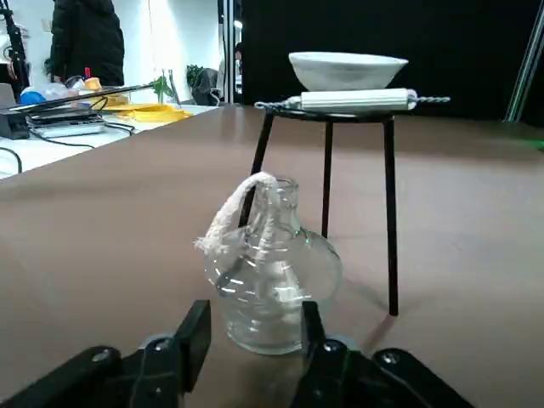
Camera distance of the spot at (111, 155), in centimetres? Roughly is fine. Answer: 56 cm.
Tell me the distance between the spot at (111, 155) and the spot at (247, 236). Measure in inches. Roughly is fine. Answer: 19 in.
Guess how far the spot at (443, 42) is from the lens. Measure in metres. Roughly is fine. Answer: 1.22 m.
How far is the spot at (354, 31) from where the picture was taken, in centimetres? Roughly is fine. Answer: 122 cm.
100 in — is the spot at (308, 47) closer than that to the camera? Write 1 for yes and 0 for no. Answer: 1
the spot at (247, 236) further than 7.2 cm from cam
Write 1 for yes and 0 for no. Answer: 1
